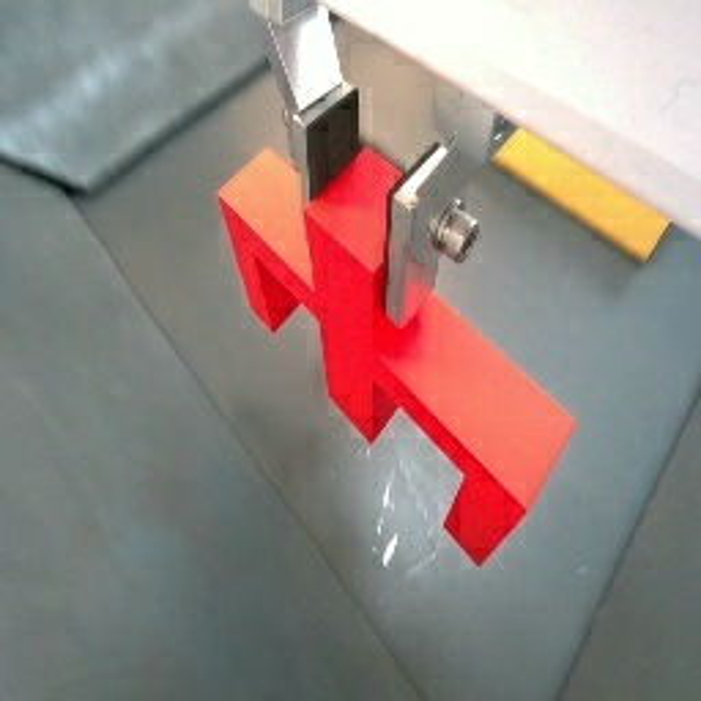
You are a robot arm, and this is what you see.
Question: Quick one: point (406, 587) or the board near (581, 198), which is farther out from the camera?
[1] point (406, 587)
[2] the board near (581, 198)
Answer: 2

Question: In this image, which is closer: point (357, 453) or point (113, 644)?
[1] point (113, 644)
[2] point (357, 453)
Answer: 1

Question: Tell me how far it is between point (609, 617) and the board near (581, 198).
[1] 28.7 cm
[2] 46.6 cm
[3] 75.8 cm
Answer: 1

